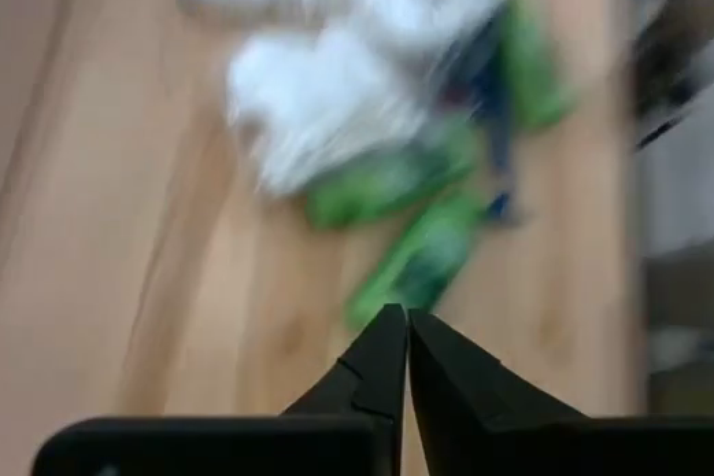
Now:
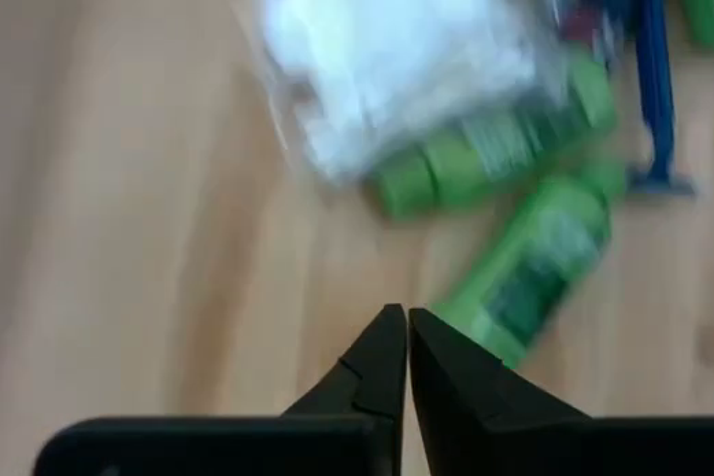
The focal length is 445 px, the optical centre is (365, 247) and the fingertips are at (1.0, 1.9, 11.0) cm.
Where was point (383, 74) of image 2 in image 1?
[319, 121]
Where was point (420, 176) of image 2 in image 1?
[341, 198]
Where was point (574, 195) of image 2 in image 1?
[449, 217]
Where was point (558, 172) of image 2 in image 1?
[437, 200]
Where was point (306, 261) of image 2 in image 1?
[252, 256]
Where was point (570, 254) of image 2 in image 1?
[447, 259]
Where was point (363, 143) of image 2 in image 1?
[302, 172]
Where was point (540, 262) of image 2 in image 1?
[427, 264]
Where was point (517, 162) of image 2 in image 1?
[408, 192]
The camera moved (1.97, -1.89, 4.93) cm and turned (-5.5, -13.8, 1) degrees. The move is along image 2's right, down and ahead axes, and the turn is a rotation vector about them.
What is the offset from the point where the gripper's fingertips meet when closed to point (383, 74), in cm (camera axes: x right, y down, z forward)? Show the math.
Same point in image 1: (319, 121)
Lens distortion: small
Corrected for the turn = (319, 121) rotated by (5.5, 13.8, -1) degrees = (424, 73)
Disparity in x = 424 - 383 = 41 px
Pixels from centre = 424 - 365 = 59 px
Depth = (focal length · move right - pixels from centre · move ahead) / disparity = (445 · 1.97 - 59 · 4.93) / 41 = (876.65 - 290.87) / 41 = 585.78 / 41 = 14.3 cm
Right of the camera = (x - centre x) · depth / focal length = (383 - 365) · 14.3 / 445 = 0.6 cm
Down from the camera = (y - centre y) · depth / focal length = (74 - 247) · 14.3 / 445 = -5.6 cm
From the fingertips = (right, down, depth) - fingertips = (0.6, -5.6, 14.3) - (1.0, 1.9, 11.0) = (-0.4, -7.5, 3.3) cm
Between the fingers? no
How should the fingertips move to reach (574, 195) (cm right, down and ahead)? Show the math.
Same point in image 1: (449, 217)
Lens distortion: small
Corrected for the turn = (449, 217) rotated by (5.5, 13.8, -1) degrees = (569, 167)
Disparity in y = 167 - 195 = -28 px
Pixels from centre = 167 - 247 = -80 px
Depth = (focal length · move down - pixels from centre · move ahead) / disparity = (445 · (-1.89) - (-80) · 4.93) / (-28) = (-841.05 - (-394.4)) / (-28) = -446.65 / (-28) = 16.0 cm
Right of the camera = (x - centre x) · depth / focal length = (574 - 365) · 16.0 / 445 = 7.5 cm
Down from the camera = (y - centre y) · depth / focal length = (195 - 247) · 16.0 / 445 = -1.9 cm
From the fingertips = (right, down, depth) - fingertips = (7.5, -1.9, 16.0) - (1.0, 1.9, 11.0) = (6.5, -3.8, 5.0) cm
Between the fingers? no
